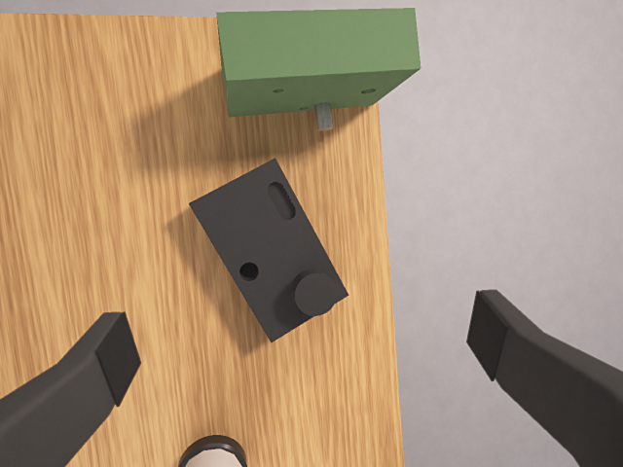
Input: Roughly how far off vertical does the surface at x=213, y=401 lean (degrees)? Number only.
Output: 90
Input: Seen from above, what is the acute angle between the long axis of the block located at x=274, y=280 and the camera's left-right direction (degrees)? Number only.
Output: 61
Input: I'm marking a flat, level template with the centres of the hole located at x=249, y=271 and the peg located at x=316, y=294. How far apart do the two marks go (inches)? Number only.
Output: 3.2
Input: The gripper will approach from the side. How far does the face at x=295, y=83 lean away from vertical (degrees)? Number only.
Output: 0
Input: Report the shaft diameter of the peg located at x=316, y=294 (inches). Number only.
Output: 2.0
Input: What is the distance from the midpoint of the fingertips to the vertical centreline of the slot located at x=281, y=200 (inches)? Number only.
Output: 2.3
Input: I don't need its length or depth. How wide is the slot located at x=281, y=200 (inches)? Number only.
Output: 0.8
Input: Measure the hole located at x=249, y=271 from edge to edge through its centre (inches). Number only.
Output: 0.9
